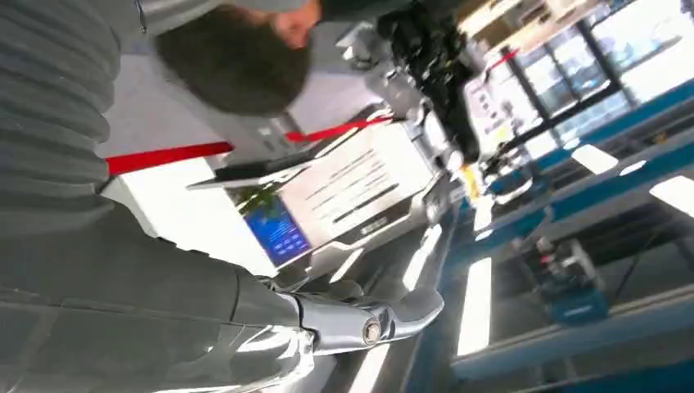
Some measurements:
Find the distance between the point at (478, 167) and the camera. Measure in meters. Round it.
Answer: about 1.88 meters
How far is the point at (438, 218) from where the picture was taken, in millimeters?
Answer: about 5490 millimeters
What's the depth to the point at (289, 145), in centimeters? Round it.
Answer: about 134 centimeters
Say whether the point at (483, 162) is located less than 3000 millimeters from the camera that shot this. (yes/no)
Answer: yes
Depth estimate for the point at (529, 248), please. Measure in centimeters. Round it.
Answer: about 204 centimeters
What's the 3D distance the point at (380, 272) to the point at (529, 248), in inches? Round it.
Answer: about 203 inches
